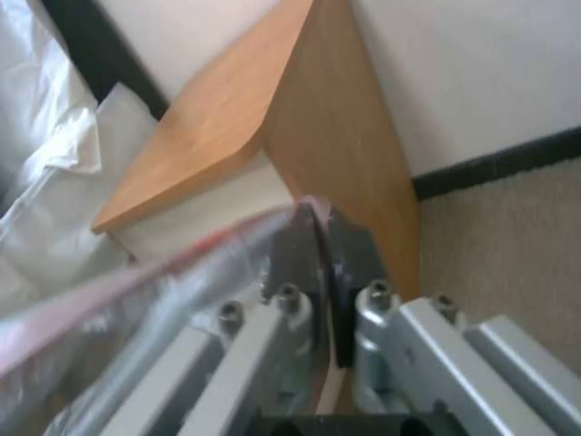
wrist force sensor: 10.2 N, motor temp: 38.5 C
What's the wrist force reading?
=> 10.2 N
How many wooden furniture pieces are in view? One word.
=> One
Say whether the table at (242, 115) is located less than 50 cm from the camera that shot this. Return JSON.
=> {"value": true}
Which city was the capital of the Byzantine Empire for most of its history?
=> Constantinople was the capital of the Byzantine Empire for most of its history.
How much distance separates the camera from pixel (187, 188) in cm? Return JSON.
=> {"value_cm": 32.8}
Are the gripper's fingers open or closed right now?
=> Closed or nearly closed
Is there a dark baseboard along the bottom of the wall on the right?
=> Yes, a dark baseboard runs along the bottom of the wall.
